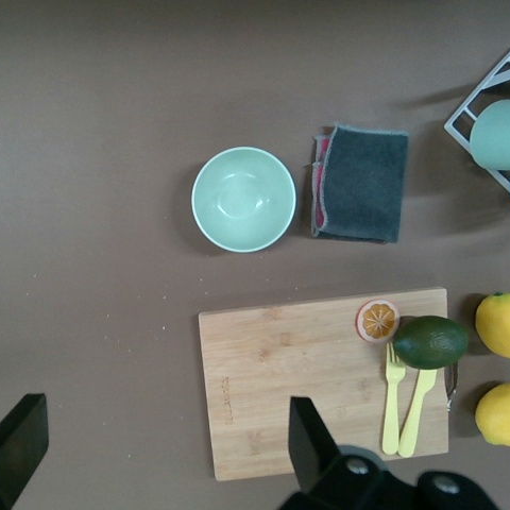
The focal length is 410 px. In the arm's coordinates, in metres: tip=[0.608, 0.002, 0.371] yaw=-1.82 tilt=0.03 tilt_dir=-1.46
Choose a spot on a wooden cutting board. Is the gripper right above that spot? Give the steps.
Wooden cutting board: at (266, 355)
Going straight down, the gripper lands at: (180, 272)
Error right in the picture ≈ 0.109 m
Error up in the picture ≈ -0.109 m
Picture right, in the arm's axes = (cos(yaw), sin(yaw)) = (cos(-1.82), sin(-1.82)) = (-0.247, -0.969)
Picture up, in the arm's axes = (-sin(yaw), cos(yaw)) = (0.969, -0.247)
Move = error right × picture right + error up × picture up = 0.109 × (-0.247, -0.969) + (-0.109) × (0.969, -0.247) = (-0.133, -0.079) m
Target = tip + move = (0.608, 0.002) + (-0.133, -0.079) = (0.475, -0.077) m
Distance to move = √((-0.133)² + (-0.079)²) = 0.155 m
Lined up (within 0.02 m)? 0.155 ≥ 0.02, so no
